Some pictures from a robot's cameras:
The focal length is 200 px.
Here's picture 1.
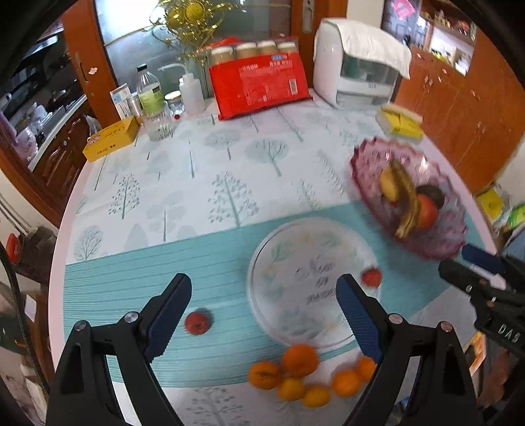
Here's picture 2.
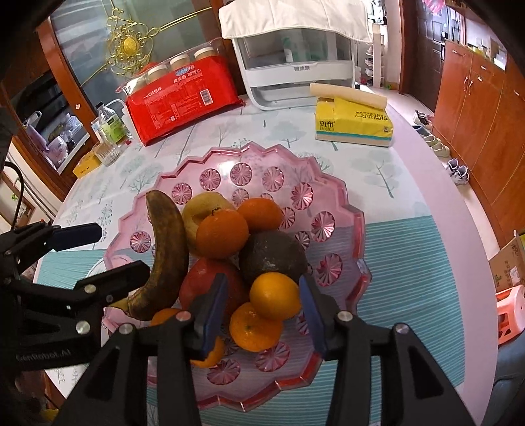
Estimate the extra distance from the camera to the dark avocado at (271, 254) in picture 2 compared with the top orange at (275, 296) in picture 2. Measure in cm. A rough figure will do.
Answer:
approx. 4 centimeters
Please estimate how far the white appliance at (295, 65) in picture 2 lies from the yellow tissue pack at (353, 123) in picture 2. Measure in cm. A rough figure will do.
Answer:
approx. 18 centimeters
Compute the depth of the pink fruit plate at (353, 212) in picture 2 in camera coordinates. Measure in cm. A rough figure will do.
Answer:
approx. 15 centimeters
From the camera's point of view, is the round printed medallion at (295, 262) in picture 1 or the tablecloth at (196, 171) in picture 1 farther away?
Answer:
the tablecloth
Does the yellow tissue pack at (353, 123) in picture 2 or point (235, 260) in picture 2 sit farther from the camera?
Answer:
the yellow tissue pack at (353, 123) in picture 2
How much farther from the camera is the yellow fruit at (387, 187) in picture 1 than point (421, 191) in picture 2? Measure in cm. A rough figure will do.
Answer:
9 centimeters
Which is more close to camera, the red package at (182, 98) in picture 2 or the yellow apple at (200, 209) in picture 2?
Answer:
the yellow apple
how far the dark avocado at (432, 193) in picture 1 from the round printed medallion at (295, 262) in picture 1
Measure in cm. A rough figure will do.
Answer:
approx. 29 centimeters
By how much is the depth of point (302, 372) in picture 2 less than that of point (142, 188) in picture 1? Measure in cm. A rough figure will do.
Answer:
27 centimeters
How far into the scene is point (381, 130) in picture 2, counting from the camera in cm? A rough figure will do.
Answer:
approx. 26 centimeters
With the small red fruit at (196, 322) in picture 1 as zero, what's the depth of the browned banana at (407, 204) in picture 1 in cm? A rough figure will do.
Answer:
approx. 4 centimeters
